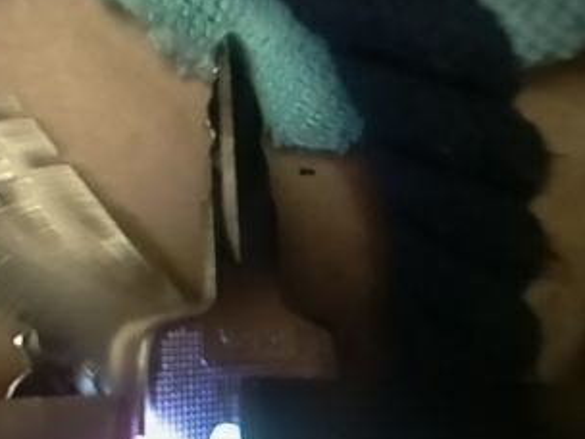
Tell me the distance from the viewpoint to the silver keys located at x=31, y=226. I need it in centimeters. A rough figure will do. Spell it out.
seven centimetres
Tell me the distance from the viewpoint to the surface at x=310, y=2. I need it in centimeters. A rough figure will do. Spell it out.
six centimetres
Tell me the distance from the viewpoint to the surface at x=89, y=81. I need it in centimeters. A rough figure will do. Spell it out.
seven centimetres
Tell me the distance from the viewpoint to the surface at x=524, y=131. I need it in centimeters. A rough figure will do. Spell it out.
seven centimetres
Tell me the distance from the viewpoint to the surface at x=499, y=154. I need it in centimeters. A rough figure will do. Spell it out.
seven centimetres
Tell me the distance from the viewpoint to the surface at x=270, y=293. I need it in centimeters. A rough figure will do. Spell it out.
seven centimetres
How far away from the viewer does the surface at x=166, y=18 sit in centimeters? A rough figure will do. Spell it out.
seven centimetres
